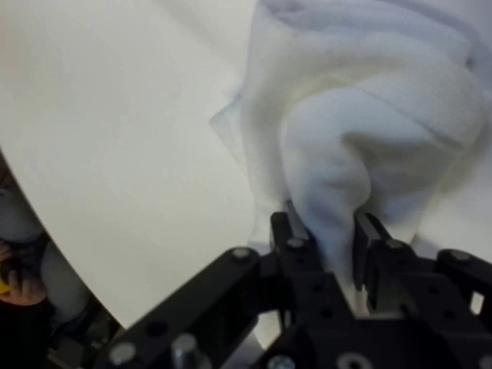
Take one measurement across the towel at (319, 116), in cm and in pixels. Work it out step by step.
Physical size ≈ 9.5 cm
Edges: (245, 71), (436, 188)
Size in the image = √((436 - 245)² + (188 - 71)²) = 224 px
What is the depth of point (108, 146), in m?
0.24
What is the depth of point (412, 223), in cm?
17.6
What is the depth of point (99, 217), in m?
0.30
